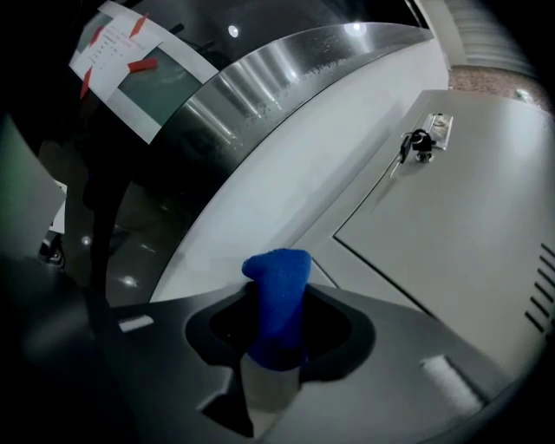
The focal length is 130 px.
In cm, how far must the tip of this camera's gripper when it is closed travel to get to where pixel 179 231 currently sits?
10.4

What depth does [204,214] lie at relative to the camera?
15.8cm

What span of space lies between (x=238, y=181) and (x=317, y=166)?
0.117 meters

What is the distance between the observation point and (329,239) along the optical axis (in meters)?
0.130

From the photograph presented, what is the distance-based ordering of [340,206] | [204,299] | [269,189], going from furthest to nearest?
[269,189] → [340,206] → [204,299]

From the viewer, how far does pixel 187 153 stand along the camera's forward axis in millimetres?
93

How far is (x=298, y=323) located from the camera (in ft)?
0.241

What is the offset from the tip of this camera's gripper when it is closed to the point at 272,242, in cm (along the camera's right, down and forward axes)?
(-0.2, -1.6, 9.7)

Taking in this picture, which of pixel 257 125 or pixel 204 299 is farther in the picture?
pixel 257 125

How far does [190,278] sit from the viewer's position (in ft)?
0.583

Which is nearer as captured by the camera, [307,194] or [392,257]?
[392,257]

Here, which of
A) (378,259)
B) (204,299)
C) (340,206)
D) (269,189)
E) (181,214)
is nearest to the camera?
(204,299)

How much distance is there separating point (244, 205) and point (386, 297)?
0.574ft

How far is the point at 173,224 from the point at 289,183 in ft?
0.491

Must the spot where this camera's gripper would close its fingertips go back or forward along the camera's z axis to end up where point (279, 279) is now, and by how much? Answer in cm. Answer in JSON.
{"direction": "back", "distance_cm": 2.9}

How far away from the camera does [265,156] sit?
0.160 meters

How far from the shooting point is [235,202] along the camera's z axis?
6.55 inches

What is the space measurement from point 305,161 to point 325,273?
148 mm

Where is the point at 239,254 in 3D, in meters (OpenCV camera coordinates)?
(-0.060, 0.055, 0.193)

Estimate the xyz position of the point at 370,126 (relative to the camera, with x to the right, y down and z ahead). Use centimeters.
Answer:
(17.3, -17.5, 18.5)

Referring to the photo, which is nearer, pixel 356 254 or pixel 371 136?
pixel 356 254

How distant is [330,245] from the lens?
0.124m

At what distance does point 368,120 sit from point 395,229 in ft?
0.740

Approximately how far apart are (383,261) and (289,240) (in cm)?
13.2

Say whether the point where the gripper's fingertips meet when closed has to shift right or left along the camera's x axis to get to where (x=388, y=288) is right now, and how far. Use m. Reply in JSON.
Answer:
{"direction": "right", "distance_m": 0.085}

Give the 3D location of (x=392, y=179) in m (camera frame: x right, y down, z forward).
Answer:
(0.123, -0.043, 0.112)

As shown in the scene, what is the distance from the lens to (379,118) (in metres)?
0.183
